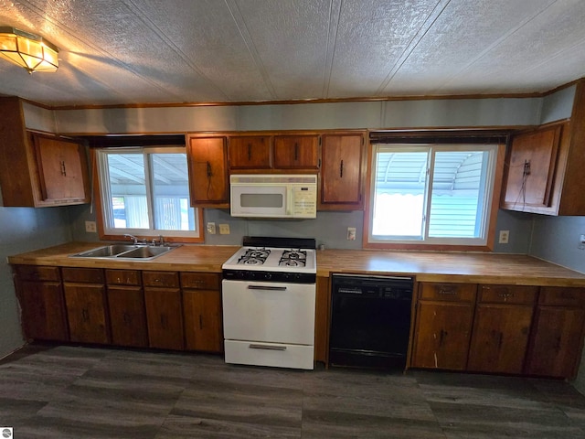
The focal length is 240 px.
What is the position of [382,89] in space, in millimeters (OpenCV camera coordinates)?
(724, -1047, 1963)

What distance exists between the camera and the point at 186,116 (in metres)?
2.32

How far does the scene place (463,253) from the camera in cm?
245

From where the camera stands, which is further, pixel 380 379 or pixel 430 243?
pixel 430 243

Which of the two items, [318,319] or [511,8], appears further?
[318,319]

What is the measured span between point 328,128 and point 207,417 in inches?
95.8

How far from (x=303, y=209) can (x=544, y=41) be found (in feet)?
5.80

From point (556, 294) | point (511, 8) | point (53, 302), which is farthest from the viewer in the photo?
point (53, 302)

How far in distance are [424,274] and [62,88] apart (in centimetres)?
322

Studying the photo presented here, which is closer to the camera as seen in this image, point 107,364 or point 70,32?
point 70,32

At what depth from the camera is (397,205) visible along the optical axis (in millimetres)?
2545

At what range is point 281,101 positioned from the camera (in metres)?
2.24

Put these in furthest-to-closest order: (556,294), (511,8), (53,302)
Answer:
(53,302), (556,294), (511,8)

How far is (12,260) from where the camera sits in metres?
2.22

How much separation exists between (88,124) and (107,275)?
4.86ft

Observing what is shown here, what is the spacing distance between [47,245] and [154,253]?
1074mm

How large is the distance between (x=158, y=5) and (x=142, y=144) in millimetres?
1882

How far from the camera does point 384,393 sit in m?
1.88

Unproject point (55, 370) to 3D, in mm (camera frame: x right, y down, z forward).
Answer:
(-2012, 1283, 2070)

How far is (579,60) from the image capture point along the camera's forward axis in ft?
4.83

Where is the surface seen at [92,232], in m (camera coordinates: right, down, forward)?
(-2.31, 0.15, 2.82)

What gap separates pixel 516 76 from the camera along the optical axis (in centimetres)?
171

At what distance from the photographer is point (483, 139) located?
2297mm
